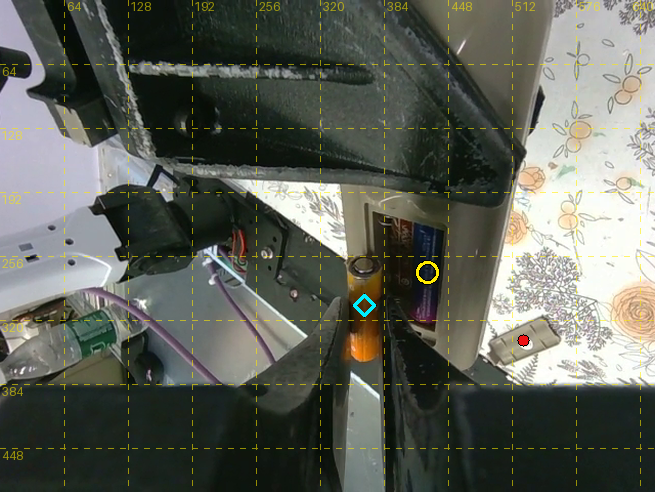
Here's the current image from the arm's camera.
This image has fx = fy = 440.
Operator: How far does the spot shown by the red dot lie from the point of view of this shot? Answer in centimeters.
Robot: about 35.1 cm
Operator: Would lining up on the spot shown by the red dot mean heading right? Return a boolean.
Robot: true
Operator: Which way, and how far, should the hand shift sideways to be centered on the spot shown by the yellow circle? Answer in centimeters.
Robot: 1.8 cm to the right
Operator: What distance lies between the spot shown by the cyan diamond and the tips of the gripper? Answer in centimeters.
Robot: about 1.3 cm
